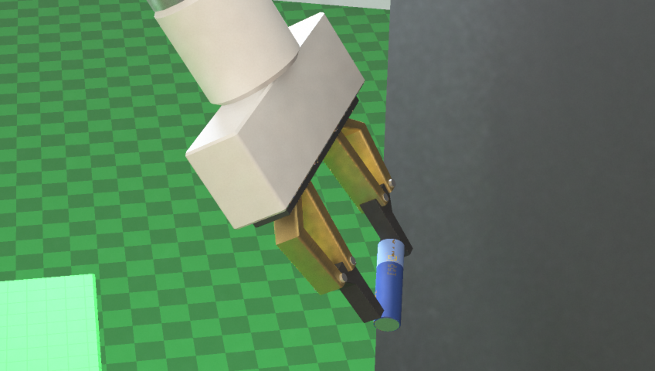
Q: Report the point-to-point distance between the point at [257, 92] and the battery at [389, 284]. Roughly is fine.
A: ~130 mm
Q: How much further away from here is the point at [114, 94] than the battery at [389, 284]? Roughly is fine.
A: ~2269 mm
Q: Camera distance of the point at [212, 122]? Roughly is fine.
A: ~714 mm
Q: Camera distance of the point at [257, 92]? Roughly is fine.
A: ~717 mm
